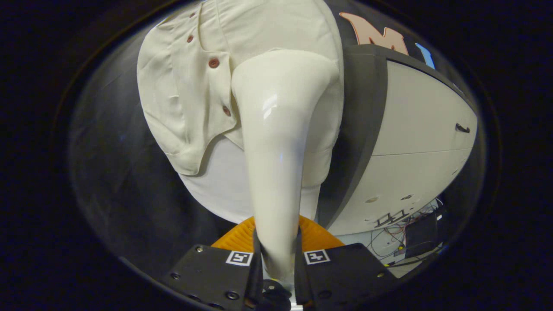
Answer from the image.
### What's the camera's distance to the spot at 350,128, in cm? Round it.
17

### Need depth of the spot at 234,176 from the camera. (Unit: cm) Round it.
24

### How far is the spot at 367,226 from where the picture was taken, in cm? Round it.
47

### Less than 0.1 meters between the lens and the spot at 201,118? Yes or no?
no

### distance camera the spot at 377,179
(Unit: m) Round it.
0.20

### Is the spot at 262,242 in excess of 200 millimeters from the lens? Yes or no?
no

